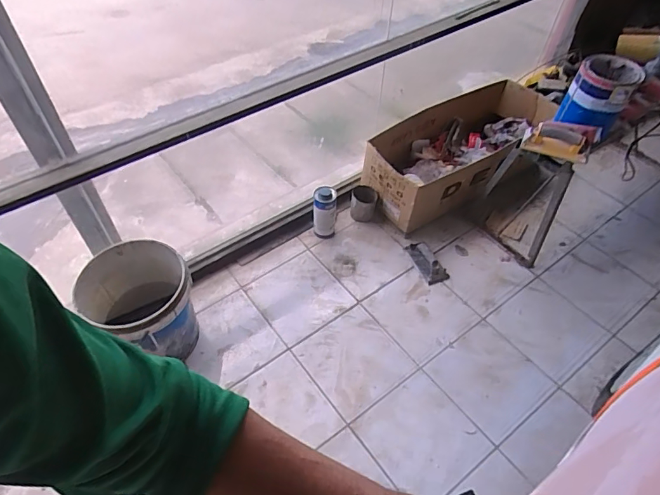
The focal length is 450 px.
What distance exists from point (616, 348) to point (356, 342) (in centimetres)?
87.0

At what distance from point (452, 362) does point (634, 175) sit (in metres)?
1.28

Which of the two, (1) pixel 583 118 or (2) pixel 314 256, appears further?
(2) pixel 314 256

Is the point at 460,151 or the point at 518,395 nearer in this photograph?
the point at 518,395

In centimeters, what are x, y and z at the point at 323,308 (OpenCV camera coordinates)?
(-2.6, 21.8, 160.4)

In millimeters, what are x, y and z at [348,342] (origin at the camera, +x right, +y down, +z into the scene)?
(60, 326, 1532)

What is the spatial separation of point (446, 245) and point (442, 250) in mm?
28

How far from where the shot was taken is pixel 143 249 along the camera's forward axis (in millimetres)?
1380

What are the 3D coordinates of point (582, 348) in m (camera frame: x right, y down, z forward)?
(0.844, 0.340, 1.536)

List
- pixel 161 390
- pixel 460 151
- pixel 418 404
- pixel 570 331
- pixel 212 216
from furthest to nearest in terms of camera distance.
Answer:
pixel 212 216, pixel 460 151, pixel 570 331, pixel 418 404, pixel 161 390

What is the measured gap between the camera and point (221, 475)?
33.4 centimetres

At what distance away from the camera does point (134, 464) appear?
0.945 feet

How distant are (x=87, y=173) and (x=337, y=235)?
3.177ft

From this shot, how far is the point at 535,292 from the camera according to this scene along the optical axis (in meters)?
1.69

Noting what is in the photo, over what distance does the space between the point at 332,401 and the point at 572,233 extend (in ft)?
3.93

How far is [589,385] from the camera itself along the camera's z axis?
57.21 inches

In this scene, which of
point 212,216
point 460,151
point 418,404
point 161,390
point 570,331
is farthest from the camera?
point 212,216

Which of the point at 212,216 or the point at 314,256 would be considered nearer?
the point at 314,256

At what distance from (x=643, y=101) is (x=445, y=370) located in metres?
1.10

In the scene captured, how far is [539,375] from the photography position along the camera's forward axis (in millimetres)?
1466

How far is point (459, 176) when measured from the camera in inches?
64.68

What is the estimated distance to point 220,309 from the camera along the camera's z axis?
5.270ft

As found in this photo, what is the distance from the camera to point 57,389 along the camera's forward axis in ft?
0.78
